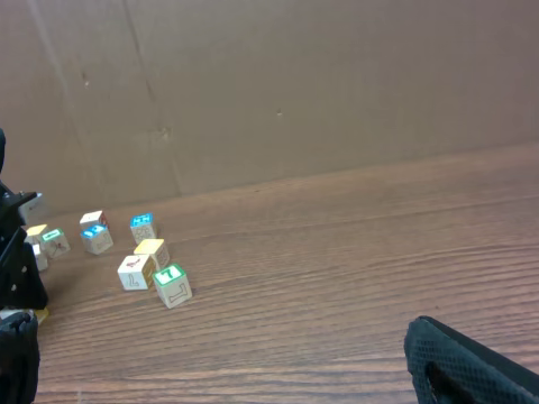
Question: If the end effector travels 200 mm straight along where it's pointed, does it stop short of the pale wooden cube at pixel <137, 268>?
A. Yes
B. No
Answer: A

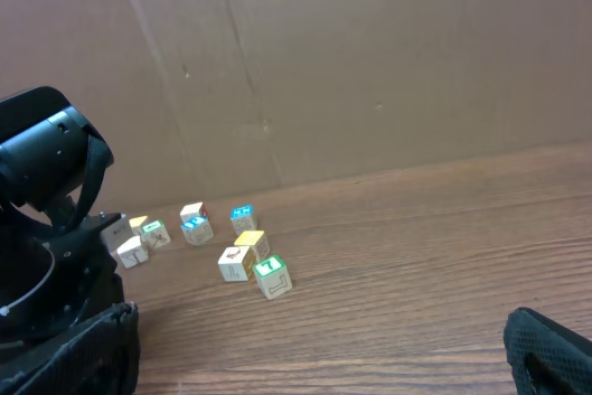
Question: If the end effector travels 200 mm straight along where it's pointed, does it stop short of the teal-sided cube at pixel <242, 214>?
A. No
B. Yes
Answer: B

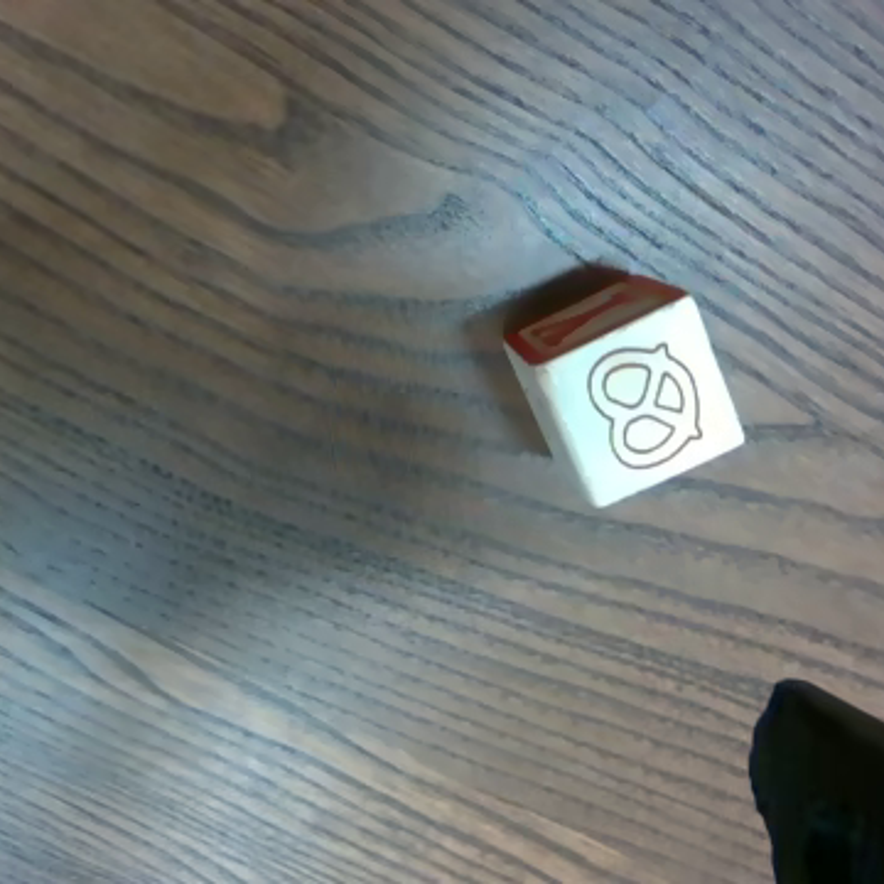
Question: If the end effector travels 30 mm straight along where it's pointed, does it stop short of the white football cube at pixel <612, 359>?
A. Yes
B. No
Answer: A

